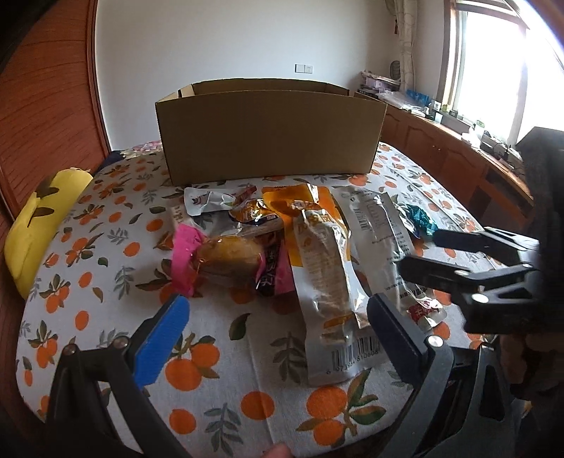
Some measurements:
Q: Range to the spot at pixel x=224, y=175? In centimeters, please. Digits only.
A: 28.0
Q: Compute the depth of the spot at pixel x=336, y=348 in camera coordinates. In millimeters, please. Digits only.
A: 118
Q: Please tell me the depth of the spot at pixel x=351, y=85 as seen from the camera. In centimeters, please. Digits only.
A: 175.6
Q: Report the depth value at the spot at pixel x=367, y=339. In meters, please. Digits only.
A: 0.127
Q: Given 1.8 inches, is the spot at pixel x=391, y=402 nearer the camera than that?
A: No.
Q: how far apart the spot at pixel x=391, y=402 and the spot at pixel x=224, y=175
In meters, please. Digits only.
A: 0.306
